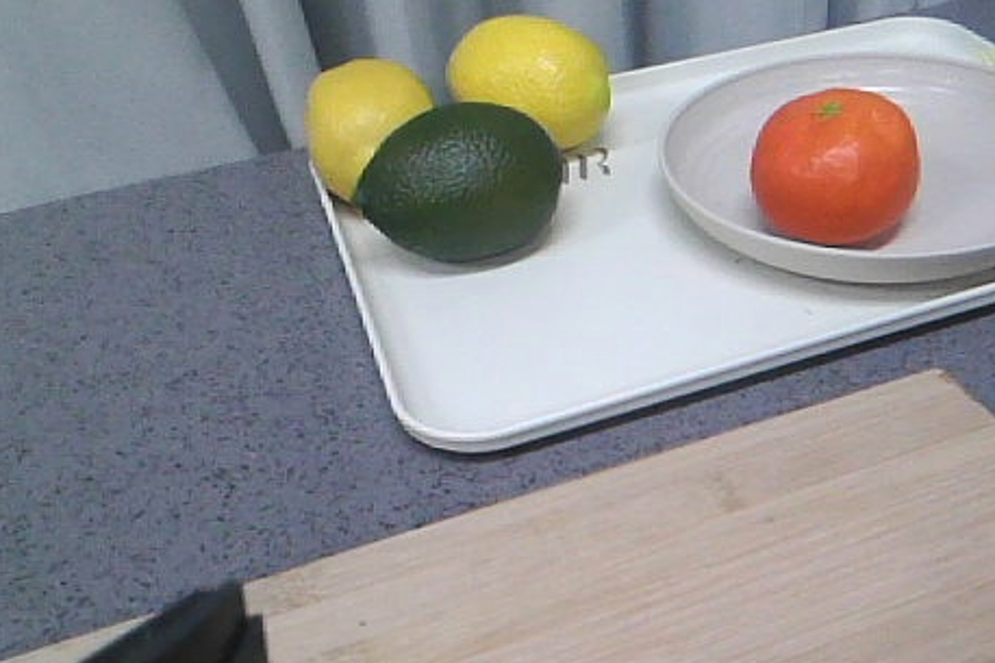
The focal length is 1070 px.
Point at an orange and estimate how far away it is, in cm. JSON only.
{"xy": [837, 164], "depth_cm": 43.0}
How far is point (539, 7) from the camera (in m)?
0.60
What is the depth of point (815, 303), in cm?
43.7
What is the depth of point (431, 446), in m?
0.38
